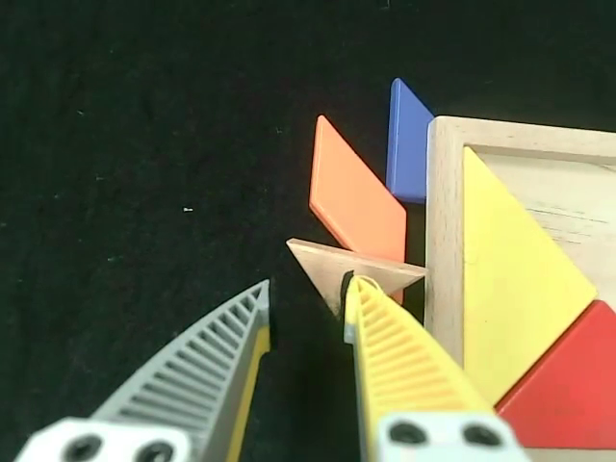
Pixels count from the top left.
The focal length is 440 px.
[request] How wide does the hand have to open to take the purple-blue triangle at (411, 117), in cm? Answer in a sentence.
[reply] In reality, the purple-blue triangle at (411, 117) is 1.5 cm wide.
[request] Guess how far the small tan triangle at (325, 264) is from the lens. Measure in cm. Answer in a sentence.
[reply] The camera sees the small tan triangle at (325, 264) at a depth of 14.9 cm.
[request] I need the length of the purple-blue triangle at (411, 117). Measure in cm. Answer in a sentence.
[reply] The longest measurement of the purple-blue triangle at (411, 117) is around 4.4 cm.
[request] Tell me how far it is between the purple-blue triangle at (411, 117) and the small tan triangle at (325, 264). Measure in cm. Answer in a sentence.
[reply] Taking depth into account, the purple-blue triangle at (411, 117) and the small tan triangle at (325, 264) are 6.7 cm apart.
